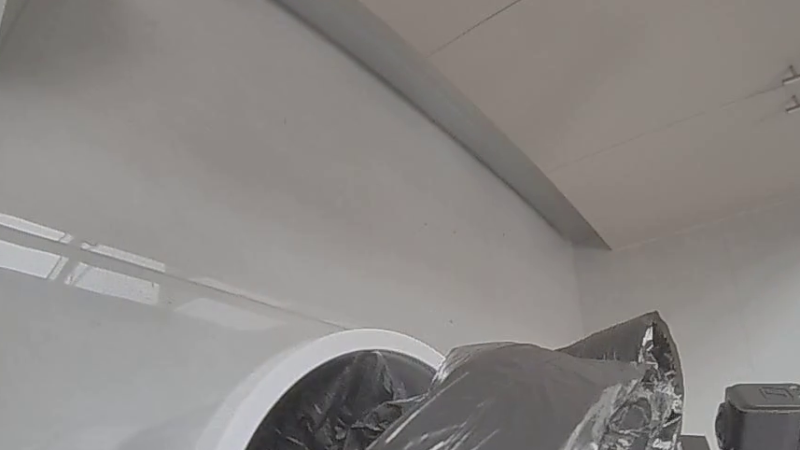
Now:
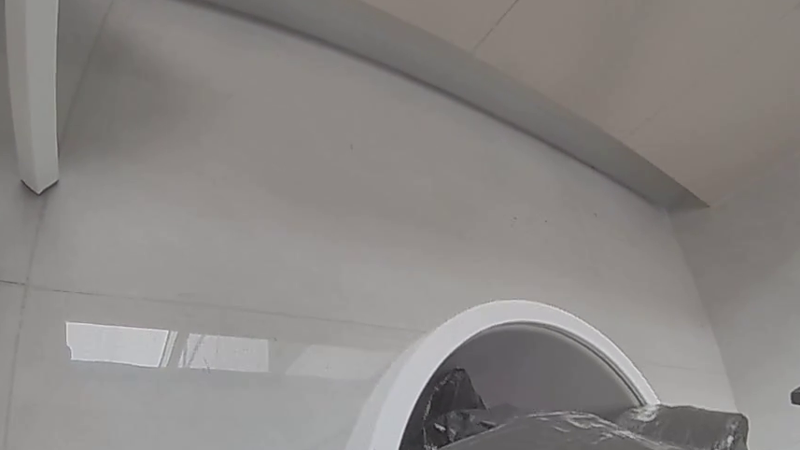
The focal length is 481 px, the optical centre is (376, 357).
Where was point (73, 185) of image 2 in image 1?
out of view
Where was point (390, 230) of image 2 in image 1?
[303, 212]
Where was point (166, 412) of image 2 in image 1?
[50, 358]
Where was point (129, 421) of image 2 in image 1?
[12, 362]
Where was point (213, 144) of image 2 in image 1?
[148, 90]
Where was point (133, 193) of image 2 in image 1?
[56, 126]
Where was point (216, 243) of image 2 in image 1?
[129, 194]
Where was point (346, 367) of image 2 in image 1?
[232, 340]
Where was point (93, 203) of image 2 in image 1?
[15, 129]
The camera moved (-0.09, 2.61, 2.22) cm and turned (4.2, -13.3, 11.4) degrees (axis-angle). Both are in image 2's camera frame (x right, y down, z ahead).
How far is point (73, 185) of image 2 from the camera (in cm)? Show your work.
In image 1: out of view, so can't triangulate
Estimated depth ≈ 37.5 cm
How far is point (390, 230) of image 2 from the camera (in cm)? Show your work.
In image 1: (303, 212)
Lens distortion: small
With the camera's turn undone = (303, 212) rotated by (-4.2, 13.3, -11.4) degrees = (392, 257)
Parallax in y = 257 − 230 = 27 px
Pixels from centre = 257 − 357 = -100 px
Depth = (focal length × move down − pixels from centre × move ahead) ÷ parallax = (481 × 2.61 − (-100) × 2.22) ÷ 27 = (1255.41 − (-222)) ÷ 27 = 1477.41 ÷ 27 = 54.7 cm
